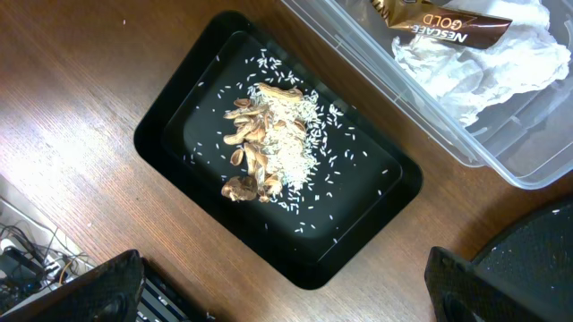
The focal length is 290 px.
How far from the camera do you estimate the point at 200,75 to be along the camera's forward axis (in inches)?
13.04

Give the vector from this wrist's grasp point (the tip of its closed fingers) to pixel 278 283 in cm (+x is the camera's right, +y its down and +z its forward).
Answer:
(-1.0, 12.2, 27.8)

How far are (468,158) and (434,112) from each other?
12.2 centimetres

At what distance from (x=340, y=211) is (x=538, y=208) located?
8.60 inches

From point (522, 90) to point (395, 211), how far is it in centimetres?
17.3

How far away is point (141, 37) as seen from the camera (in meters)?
0.34

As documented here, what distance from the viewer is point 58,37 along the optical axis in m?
0.35

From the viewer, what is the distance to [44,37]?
35.0cm

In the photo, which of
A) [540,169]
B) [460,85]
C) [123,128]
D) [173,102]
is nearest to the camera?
[540,169]

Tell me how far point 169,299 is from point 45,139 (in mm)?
264

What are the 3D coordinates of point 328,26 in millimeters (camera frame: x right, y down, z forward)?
(43, -142, 304)

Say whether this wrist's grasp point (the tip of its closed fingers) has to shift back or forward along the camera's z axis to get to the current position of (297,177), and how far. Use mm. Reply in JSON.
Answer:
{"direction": "forward", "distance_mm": 246}

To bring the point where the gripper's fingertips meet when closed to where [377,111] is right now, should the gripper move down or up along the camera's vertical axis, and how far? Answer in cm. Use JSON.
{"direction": "up", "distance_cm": 9.0}

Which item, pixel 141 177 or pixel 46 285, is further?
pixel 46 285

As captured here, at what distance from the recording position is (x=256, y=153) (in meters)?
0.33

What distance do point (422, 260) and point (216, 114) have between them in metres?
0.30

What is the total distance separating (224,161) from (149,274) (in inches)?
7.31

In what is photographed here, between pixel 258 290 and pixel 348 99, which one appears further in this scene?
pixel 258 290

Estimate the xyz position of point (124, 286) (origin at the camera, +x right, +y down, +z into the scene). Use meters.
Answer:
(-0.048, 0.036, 0.084)

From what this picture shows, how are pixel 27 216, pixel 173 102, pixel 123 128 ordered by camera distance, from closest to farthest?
pixel 173 102, pixel 123 128, pixel 27 216

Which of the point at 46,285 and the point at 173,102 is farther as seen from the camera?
the point at 46,285

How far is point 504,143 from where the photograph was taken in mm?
306

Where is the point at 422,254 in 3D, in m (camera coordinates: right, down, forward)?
(0.161, 0.111, 0.345)

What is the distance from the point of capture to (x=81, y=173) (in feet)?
1.24

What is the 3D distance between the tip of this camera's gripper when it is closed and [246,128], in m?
0.25

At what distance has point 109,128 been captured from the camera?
1.184ft

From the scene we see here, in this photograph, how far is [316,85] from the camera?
12.42 inches
